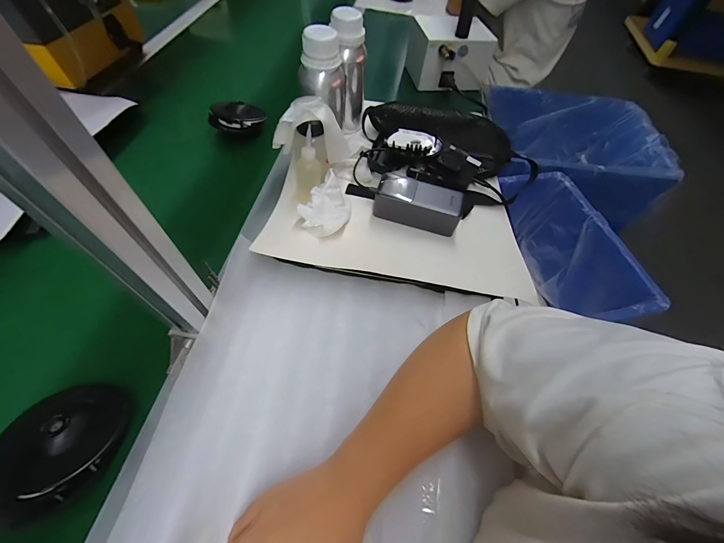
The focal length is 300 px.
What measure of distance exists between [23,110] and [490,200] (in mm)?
540

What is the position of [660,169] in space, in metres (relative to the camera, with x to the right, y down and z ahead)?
(0.847, -0.290, 0.865)

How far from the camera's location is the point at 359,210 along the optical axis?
486 mm

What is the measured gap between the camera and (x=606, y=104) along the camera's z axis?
1015mm

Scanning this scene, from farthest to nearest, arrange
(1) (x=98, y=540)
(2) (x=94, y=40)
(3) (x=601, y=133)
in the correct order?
(3) (x=601, y=133), (2) (x=94, y=40), (1) (x=98, y=540)

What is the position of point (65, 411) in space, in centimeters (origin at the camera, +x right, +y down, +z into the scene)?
(-28.1, 13.3, 28.8)

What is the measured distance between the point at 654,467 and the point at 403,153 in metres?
0.48

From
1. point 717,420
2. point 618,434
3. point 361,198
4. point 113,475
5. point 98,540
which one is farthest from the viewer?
point 361,198

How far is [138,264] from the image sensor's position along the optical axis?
0.23 metres

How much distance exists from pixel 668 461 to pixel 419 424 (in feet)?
0.60

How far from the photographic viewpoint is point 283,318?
0.36m

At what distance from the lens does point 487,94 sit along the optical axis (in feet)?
3.60

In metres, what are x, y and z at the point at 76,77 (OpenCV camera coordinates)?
(-0.538, -0.366, 0.574)

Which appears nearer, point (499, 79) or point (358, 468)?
point (358, 468)

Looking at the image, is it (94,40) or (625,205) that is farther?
(625,205)

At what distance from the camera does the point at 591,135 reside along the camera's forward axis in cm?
107.3

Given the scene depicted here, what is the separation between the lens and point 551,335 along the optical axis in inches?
9.31

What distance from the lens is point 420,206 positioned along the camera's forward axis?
0.46m

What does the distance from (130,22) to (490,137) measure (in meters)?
0.81

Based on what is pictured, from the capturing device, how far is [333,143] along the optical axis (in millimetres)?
464

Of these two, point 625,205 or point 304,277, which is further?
point 625,205

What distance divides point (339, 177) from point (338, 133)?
0.08 m

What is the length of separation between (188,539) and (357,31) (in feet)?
2.16
